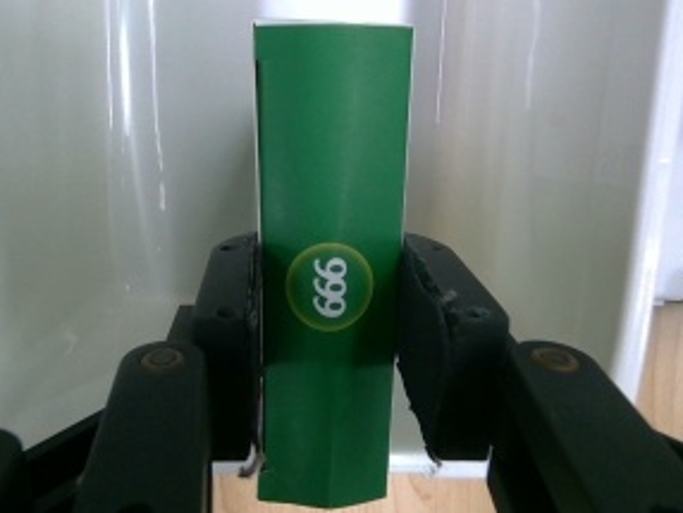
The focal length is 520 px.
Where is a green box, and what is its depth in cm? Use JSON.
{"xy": [330, 65], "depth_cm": 8.5}
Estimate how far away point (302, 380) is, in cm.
9.7
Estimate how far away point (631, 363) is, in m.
0.125
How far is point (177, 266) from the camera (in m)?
0.247
